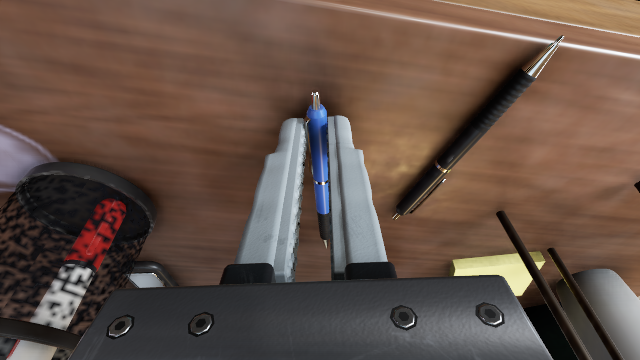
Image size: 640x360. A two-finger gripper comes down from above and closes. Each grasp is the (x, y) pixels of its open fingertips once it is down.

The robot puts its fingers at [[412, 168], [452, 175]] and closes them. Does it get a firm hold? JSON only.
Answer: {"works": true}

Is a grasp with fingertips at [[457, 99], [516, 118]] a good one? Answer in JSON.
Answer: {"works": true}

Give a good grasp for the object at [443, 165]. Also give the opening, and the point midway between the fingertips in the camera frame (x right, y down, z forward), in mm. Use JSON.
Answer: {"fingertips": [[431, 139], [475, 153]], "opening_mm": 31, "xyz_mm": [79, -19, 183]}

